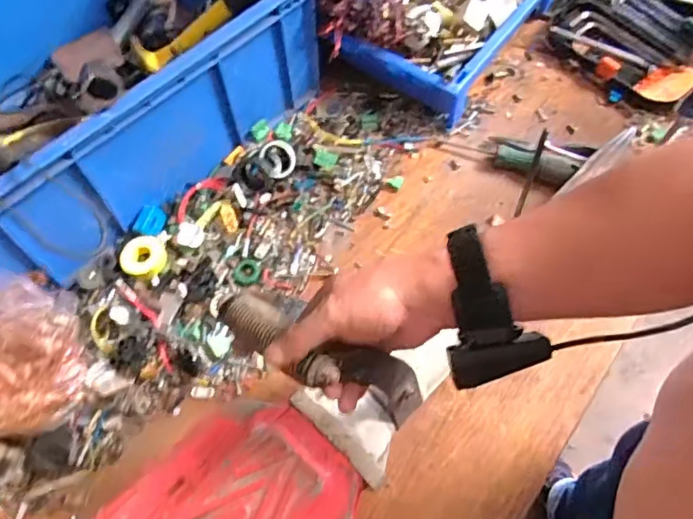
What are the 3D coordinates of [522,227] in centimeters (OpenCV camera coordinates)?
(11.0, -1.9, 35.6)

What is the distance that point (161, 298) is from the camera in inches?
25.62

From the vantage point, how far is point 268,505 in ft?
1.471

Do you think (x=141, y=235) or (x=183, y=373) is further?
(x=141, y=235)

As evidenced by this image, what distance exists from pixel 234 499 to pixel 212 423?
2.69 inches

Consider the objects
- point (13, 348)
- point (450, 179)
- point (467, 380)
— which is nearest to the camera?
point (467, 380)

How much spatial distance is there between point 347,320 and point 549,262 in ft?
0.437

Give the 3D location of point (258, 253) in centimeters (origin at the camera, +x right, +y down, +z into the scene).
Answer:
(-10.5, -0.5, 68.8)

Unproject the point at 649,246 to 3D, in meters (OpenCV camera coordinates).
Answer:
(0.182, -0.007, 0.340)

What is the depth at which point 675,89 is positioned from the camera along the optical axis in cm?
77.4

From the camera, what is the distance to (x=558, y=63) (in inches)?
32.44

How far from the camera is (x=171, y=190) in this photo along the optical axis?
2.330ft

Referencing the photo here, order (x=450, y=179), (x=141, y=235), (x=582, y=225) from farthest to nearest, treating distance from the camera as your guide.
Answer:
(x=450, y=179), (x=141, y=235), (x=582, y=225)

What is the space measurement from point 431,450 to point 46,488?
15.51 inches

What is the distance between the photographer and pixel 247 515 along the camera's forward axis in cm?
44.3

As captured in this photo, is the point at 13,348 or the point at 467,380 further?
the point at 13,348

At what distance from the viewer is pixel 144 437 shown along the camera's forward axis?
589mm

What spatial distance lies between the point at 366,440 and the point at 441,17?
54.2 centimetres

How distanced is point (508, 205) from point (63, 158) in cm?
50.7

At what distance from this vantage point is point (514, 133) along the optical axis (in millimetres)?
778

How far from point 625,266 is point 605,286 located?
0.054ft

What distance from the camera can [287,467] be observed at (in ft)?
1.520

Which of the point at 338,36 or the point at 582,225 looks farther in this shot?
the point at 338,36
